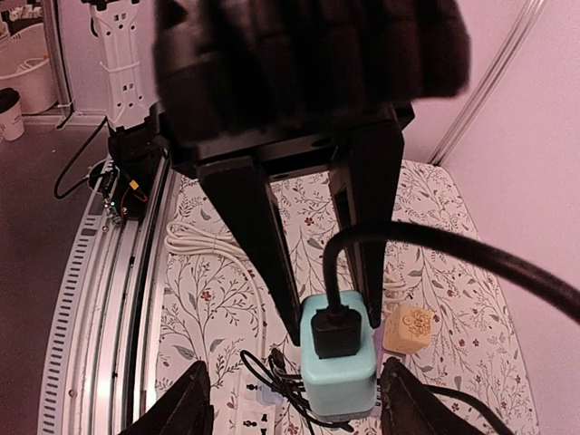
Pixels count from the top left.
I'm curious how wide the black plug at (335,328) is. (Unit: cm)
The black plug at (335,328) is approximately 1.5 centimeters in width.
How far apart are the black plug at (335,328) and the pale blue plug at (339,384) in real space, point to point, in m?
A string stretched from the black plug at (335,328) to the pale blue plug at (339,384) would measure 0.023 meters.
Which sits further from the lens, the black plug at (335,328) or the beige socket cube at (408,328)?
Between the beige socket cube at (408,328) and the black plug at (335,328), the one lying at greater depth is the beige socket cube.
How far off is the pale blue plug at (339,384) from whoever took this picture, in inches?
The pale blue plug at (339,384) lies at roughly 3.6 inches from the camera.
